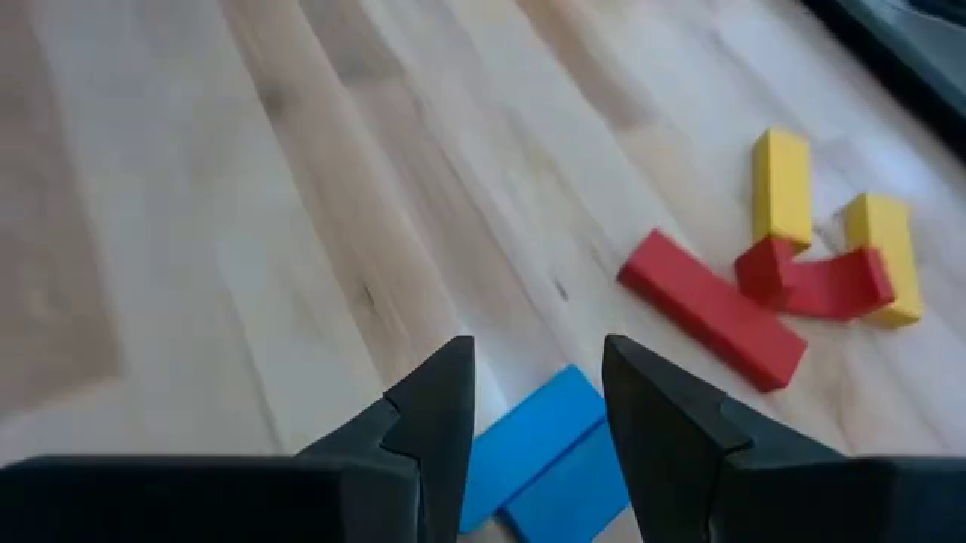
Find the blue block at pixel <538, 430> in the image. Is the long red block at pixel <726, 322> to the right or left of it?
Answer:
Right
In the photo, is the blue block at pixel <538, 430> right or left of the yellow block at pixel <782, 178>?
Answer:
Left
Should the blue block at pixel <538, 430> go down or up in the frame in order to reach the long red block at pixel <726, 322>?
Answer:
Up
